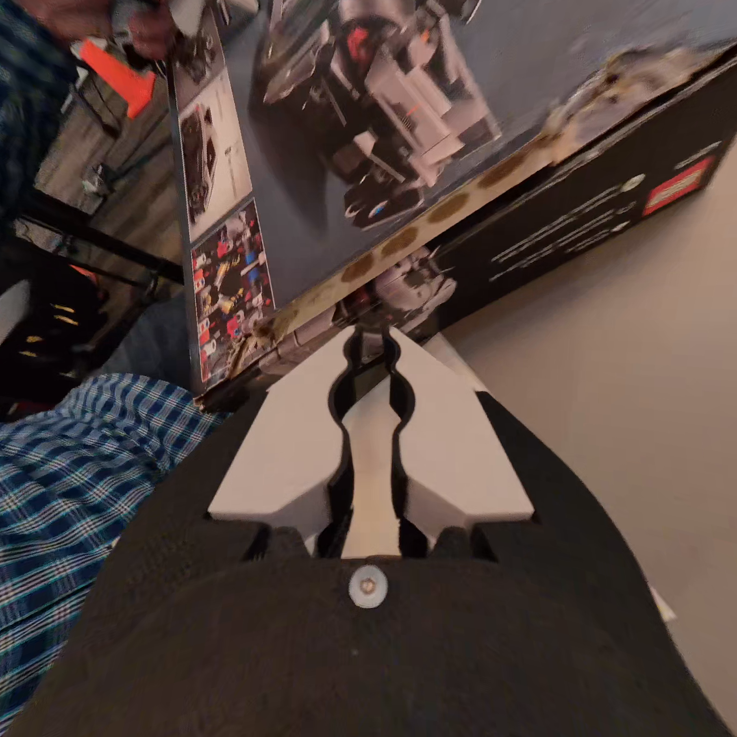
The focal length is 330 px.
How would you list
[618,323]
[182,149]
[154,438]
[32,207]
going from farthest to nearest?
[32,207]
[154,438]
[182,149]
[618,323]

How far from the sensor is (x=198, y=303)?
19.8 cm

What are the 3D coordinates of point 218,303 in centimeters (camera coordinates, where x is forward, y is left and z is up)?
(18.8, 8.6, 3.8)

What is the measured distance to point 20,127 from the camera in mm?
276

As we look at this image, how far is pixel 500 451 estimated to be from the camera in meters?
0.077

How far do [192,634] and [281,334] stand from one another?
12.7 cm

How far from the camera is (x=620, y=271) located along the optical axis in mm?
152

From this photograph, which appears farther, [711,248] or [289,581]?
[711,248]

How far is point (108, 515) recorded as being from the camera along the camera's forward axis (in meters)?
0.231

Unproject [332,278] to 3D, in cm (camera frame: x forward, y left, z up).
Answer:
(14.9, 1.7, 4.2)

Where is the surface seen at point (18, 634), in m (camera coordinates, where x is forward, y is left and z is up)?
(0.173, 0.178, -0.135)

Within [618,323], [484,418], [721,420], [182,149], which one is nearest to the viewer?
[484,418]

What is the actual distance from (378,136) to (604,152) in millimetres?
97

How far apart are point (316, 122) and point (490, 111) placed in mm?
102

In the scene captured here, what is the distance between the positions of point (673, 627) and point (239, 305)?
23.1cm

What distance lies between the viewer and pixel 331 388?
0.097 meters

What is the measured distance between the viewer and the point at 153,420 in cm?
32.6

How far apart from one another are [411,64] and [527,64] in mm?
60

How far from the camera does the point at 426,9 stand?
15.4 centimetres

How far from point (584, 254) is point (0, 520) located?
36.5 centimetres

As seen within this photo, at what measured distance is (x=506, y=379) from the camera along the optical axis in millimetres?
168

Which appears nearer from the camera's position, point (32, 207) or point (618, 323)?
point (618, 323)
